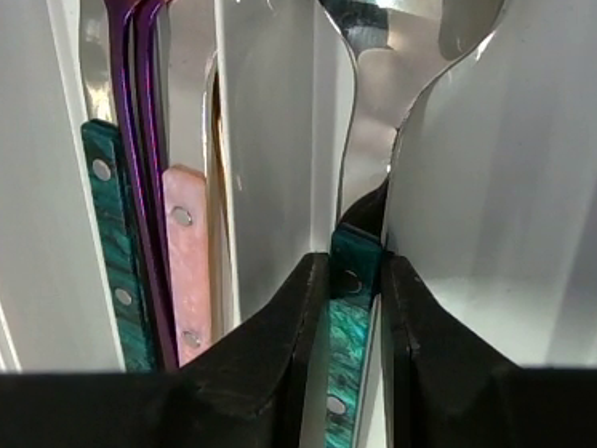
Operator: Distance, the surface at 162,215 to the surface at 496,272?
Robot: About 90 millimetres.
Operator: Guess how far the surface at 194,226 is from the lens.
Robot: About 165 millimetres.
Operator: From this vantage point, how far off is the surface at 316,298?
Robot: About 114 millimetres.
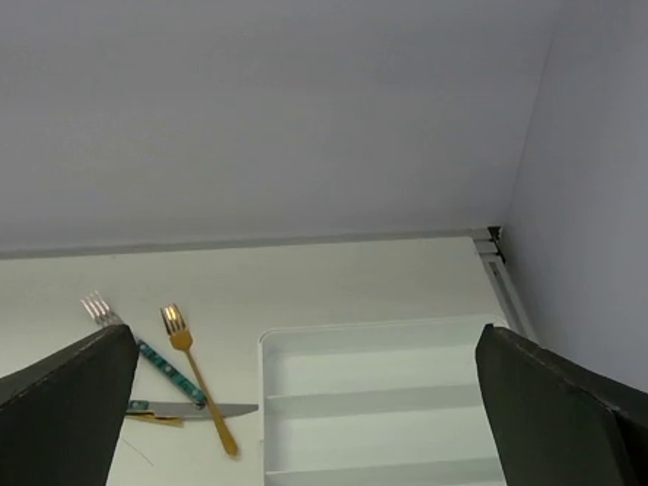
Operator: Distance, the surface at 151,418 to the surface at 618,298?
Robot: About 470 millimetres.
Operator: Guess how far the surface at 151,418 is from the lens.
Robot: About 573 millimetres.
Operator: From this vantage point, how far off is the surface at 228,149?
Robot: About 719 millimetres.
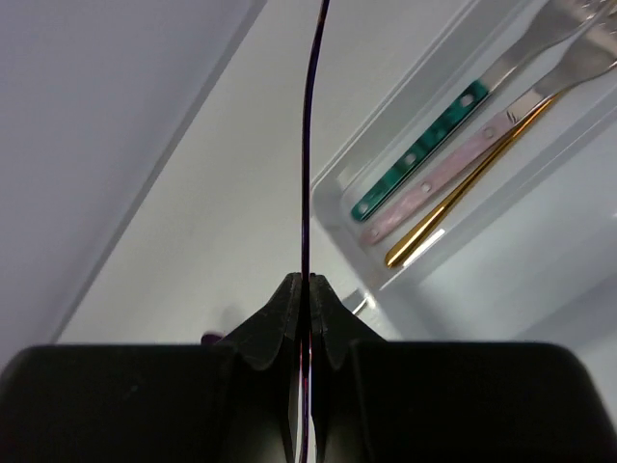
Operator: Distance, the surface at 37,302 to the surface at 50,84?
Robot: About 369 millimetres.
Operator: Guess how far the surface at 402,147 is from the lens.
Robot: About 251 millimetres.
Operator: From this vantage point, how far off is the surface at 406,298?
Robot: About 247 millimetres.
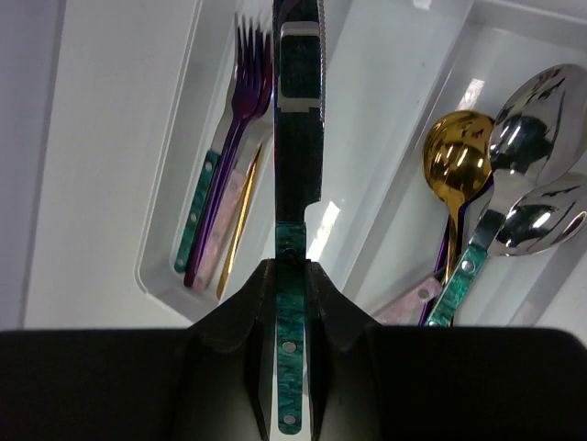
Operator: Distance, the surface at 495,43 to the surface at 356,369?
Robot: About 227 millimetres.
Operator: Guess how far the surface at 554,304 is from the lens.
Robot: About 213 millimetres.
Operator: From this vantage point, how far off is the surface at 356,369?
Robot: About 42 millimetres.
